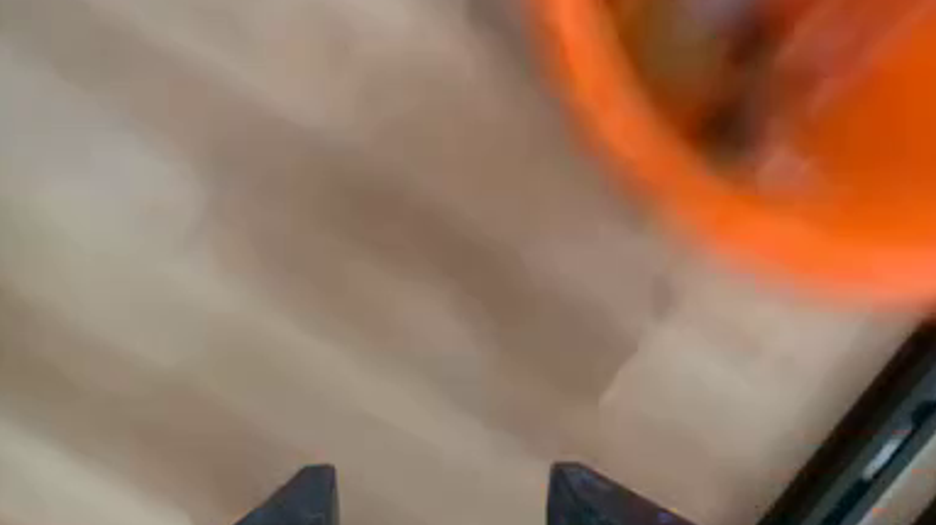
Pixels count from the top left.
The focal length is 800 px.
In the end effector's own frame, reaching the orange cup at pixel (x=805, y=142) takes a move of 12.5 centimeters to the right, 3.3 centimeters up and 16.7 centimeters forward.
